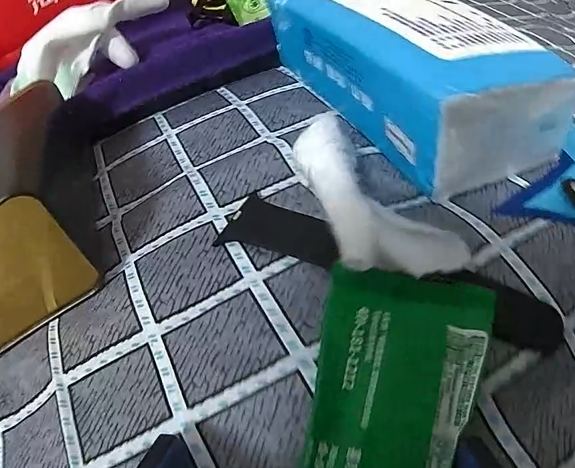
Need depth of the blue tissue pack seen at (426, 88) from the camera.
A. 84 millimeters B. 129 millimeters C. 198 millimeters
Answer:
B.
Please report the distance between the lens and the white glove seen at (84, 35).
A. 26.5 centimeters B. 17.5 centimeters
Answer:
A.
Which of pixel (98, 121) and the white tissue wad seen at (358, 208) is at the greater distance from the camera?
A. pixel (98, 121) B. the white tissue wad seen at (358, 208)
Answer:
A.
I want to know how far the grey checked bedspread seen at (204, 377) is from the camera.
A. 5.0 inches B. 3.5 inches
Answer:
A.
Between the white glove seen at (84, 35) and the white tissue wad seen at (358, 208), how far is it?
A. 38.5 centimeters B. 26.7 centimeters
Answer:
B.
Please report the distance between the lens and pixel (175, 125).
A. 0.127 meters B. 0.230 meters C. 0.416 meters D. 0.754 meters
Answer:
B.
